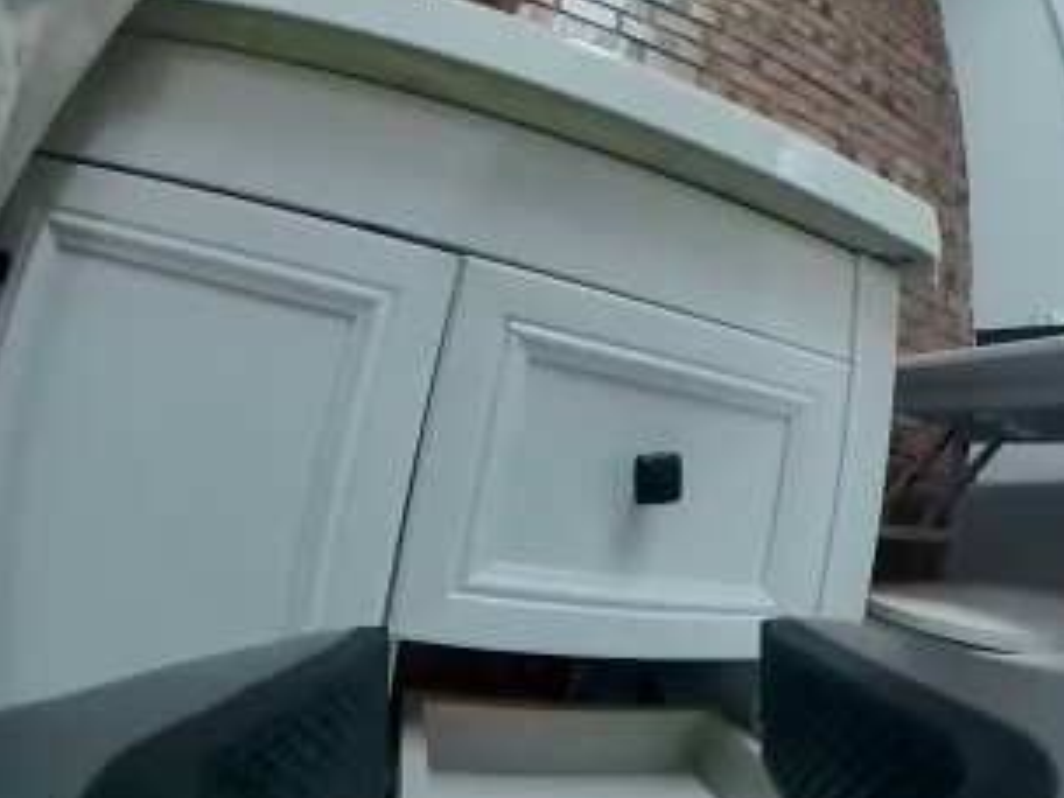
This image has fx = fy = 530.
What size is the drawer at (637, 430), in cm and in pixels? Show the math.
Real size ~ 21.6 cm
Edge pixels: (593, 653), (662, 309)
Size in the image = sqrt((662 - 593)**2 + (653 - 309)**2) = 351 px
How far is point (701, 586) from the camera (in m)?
0.320
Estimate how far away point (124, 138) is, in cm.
25.5
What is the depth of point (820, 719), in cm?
6.6
